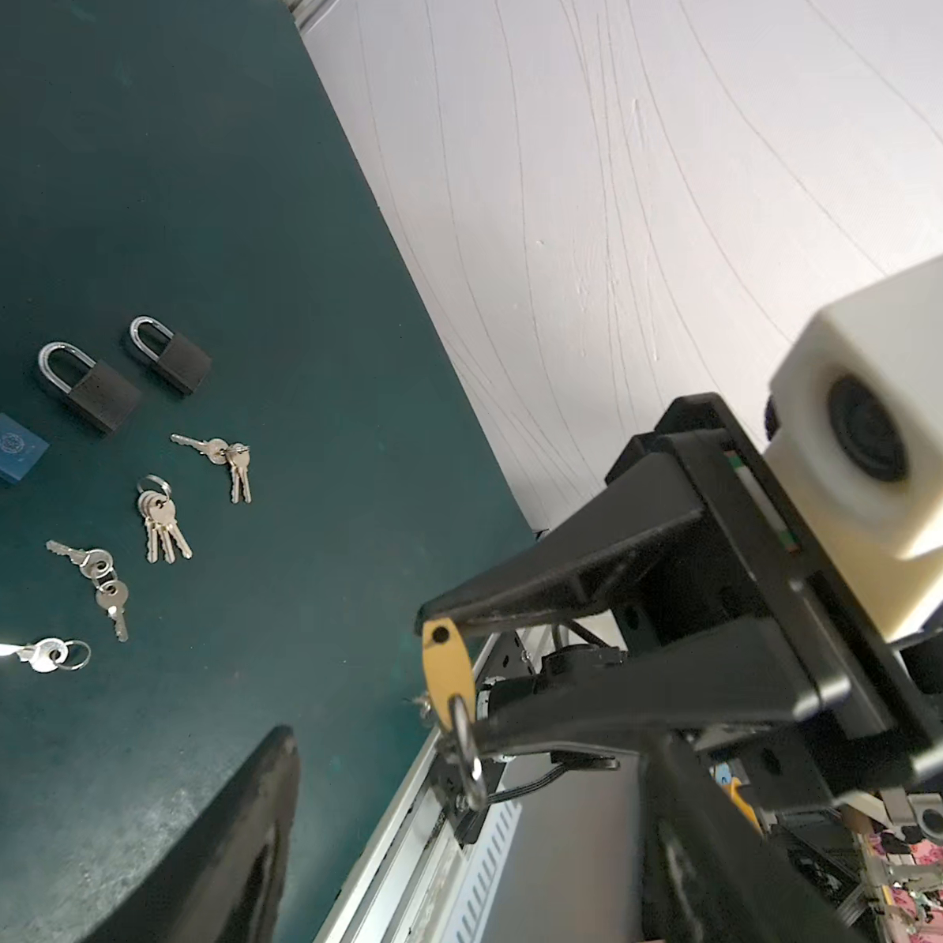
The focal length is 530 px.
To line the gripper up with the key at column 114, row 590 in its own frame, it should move 18cm to the left and 10cm down.
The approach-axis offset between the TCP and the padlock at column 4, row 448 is 17cm.
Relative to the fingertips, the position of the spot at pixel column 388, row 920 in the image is lower.
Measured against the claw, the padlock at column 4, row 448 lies left.
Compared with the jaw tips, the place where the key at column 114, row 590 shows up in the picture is higher.
